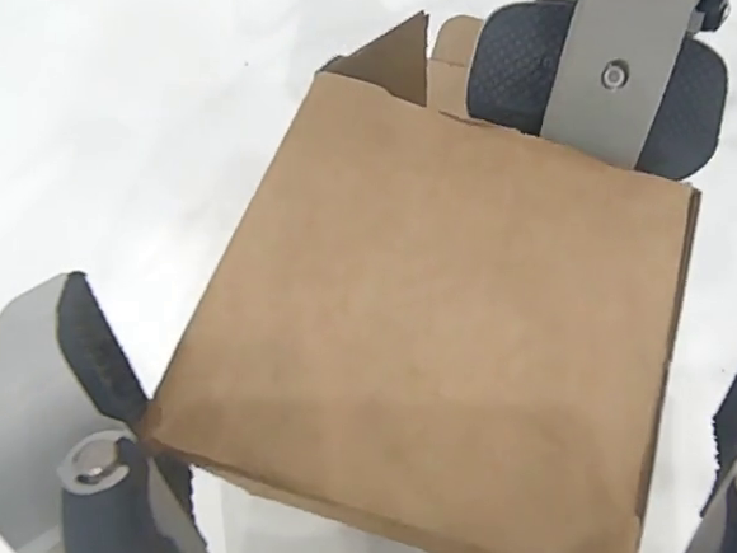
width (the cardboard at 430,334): 8.0 cm
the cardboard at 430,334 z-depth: 10.4 cm
